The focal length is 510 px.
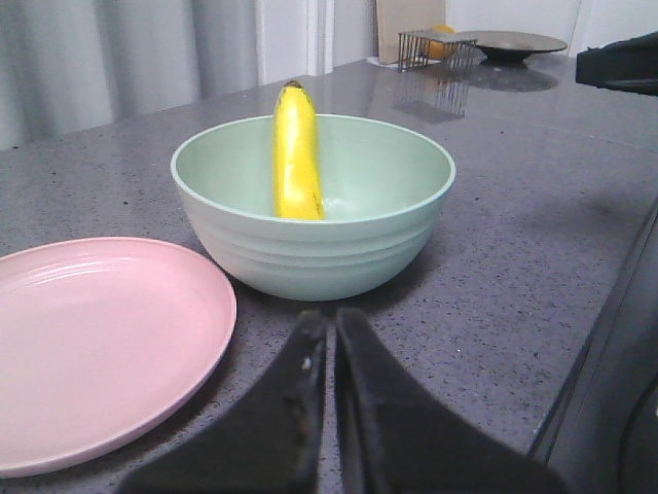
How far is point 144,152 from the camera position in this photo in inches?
23.82

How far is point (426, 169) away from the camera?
39.0 cm

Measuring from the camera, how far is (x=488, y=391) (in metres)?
0.30

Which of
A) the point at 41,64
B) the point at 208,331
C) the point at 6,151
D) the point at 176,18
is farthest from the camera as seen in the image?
the point at 176,18

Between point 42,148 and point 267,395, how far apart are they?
623mm

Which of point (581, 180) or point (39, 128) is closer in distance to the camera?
point (581, 180)

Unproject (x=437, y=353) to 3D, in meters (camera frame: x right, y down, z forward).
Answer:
(0.070, 0.082, 0.331)

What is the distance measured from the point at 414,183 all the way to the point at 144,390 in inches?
9.49

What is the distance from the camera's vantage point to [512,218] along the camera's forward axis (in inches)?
20.02

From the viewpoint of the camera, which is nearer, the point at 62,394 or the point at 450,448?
the point at 450,448

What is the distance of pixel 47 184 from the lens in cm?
51.4

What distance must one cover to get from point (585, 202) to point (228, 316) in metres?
0.42

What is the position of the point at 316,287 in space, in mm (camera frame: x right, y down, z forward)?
(-8, 38, 315)

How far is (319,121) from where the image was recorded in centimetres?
44.9

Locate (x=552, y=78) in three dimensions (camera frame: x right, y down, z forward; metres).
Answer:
(0.457, -0.303, 1.047)

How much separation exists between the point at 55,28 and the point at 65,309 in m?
0.45

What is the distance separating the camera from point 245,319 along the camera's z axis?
0.35 m

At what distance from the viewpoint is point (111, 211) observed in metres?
0.47

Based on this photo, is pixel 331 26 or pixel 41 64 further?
pixel 331 26

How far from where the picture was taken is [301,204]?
386mm

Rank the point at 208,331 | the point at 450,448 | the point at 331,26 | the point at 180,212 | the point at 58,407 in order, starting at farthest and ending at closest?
the point at 331,26 → the point at 180,212 → the point at 208,331 → the point at 58,407 → the point at 450,448

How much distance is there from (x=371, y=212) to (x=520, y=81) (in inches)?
28.71
